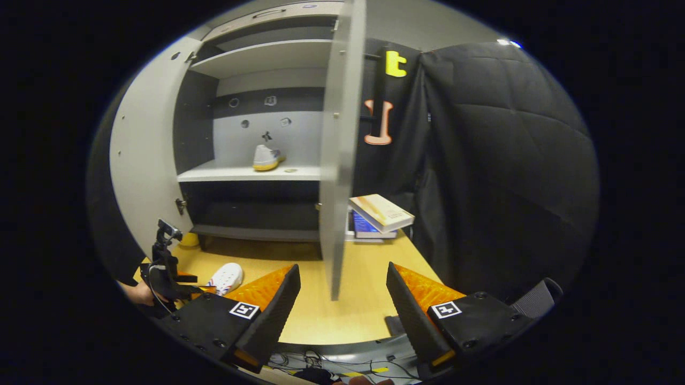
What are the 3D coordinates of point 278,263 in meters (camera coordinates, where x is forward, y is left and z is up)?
(0.486, 0.213, -0.246)

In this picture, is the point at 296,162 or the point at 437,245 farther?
the point at 437,245

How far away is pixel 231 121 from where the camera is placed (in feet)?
1.689

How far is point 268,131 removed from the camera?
0.576 m

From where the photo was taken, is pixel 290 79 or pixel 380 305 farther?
pixel 290 79

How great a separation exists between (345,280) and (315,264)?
0.118m

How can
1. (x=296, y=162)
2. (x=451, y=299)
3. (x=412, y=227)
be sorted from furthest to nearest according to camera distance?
(x=412, y=227), (x=296, y=162), (x=451, y=299)

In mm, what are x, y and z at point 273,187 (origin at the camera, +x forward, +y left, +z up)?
(642, 282, 41)

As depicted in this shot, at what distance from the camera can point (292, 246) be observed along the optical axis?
58.5 centimetres

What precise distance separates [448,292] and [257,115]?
74.4cm

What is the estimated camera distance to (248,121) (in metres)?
0.533

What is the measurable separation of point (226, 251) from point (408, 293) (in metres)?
0.621

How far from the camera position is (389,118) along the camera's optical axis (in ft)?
2.872

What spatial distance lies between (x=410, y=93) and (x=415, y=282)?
1.143m

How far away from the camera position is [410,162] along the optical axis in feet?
3.176

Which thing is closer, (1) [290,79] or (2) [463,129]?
(1) [290,79]

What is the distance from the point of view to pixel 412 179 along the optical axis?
99.3 cm

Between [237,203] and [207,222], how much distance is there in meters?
0.176

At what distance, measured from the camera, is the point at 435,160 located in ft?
2.777

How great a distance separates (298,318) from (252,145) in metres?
0.688

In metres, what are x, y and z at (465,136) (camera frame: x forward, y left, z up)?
(0.596, -0.564, 0.318)

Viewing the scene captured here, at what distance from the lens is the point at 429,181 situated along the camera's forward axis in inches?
36.21

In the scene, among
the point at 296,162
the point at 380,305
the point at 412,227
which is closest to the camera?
the point at 380,305
